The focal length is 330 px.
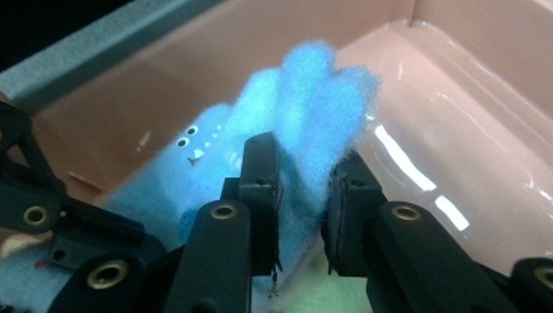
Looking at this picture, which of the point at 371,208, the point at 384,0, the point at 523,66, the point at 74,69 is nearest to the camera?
the point at 371,208

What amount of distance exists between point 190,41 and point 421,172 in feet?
0.460

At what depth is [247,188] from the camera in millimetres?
73

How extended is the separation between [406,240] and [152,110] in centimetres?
15.8

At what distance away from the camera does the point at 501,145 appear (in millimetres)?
178

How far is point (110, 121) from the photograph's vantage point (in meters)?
0.174

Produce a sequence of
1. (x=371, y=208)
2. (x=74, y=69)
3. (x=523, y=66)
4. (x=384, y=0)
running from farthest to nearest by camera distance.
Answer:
(x=384, y=0) > (x=523, y=66) > (x=74, y=69) > (x=371, y=208)

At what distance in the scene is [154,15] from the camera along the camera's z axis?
0.149 metres

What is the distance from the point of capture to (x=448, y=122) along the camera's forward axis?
0.620 ft

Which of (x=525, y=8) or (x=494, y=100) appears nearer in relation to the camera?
(x=525, y=8)

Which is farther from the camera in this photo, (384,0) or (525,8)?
(384,0)

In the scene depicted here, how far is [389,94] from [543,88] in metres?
0.074

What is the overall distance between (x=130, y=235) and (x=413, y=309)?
6.8 centimetres

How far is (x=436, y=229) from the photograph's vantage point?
2.58 inches

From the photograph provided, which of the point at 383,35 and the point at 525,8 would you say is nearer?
the point at 525,8

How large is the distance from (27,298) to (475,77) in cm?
22.6

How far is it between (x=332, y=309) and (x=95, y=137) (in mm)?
149

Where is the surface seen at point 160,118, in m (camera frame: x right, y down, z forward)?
(-0.068, -0.023, 0.189)

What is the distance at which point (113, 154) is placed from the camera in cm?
19.1

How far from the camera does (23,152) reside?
0.271 feet

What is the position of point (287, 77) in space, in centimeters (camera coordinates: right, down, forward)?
(0.3, -2.3, 9.6)

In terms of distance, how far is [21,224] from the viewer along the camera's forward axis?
7.8 cm

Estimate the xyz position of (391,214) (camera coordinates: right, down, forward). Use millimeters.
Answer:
(24, 12, 70)
